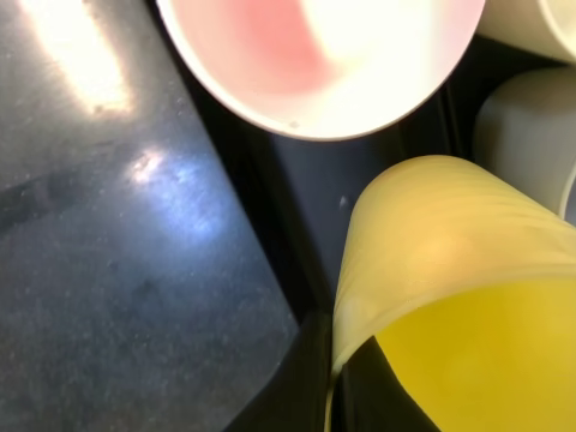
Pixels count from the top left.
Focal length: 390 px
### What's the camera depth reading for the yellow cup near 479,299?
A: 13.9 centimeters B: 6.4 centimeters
A

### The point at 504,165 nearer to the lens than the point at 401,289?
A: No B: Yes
A

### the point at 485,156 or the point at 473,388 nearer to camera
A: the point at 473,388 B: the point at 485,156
A

